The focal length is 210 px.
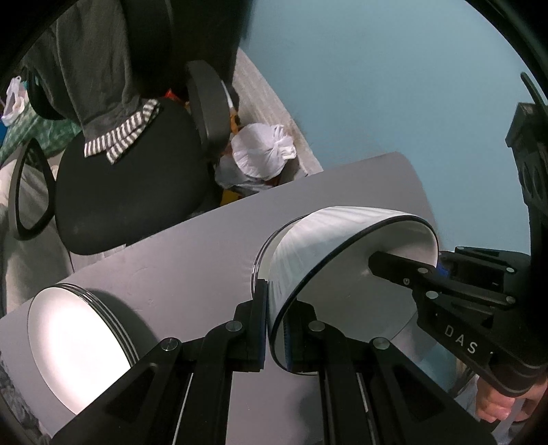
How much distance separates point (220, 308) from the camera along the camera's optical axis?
0.692 ft

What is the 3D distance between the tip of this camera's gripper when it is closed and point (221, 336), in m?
0.06

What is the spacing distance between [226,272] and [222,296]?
1.05 inches

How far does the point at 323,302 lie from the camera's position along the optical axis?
14.9 centimetres

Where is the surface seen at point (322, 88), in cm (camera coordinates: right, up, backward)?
(12.5, 36.3, -43.6)

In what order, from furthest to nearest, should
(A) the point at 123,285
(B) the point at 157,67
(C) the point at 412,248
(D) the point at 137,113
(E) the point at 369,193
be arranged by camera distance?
(B) the point at 157,67 → (D) the point at 137,113 → (E) the point at 369,193 → (A) the point at 123,285 → (C) the point at 412,248

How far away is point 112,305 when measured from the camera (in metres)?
0.18

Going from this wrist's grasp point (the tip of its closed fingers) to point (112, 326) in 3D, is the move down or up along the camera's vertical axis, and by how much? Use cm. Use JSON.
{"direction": "down", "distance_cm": 5.5}

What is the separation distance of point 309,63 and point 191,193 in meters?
0.46

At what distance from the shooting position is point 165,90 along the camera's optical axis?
681 mm

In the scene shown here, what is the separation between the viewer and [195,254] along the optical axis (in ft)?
0.71

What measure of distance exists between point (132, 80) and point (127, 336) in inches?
22.99

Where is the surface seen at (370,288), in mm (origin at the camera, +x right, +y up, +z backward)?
(76, -45, -148)

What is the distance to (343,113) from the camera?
426mm

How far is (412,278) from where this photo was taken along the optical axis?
10.3 centimetres

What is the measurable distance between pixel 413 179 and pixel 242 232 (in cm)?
32.8

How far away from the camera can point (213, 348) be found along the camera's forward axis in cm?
6.5

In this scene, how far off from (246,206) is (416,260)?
18.2 cm

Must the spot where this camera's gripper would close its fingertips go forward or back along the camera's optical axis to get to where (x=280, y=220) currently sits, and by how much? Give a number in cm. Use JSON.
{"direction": "forward", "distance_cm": 11.6}

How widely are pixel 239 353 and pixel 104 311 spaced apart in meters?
0.17

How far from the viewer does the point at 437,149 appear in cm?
26.3

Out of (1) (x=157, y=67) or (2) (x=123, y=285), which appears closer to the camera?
(2) (x=123, y=285)

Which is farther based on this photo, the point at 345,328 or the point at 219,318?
the point at 219,318

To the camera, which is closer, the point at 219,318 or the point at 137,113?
the point at 219,318

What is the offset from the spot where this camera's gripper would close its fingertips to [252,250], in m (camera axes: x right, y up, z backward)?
(-0.022, 0.013, -0.102)

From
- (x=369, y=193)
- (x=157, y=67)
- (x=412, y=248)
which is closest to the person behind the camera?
(x=412, y=248)

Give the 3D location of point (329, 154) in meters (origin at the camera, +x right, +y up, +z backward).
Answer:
(0.158, 0.214, -0.550)
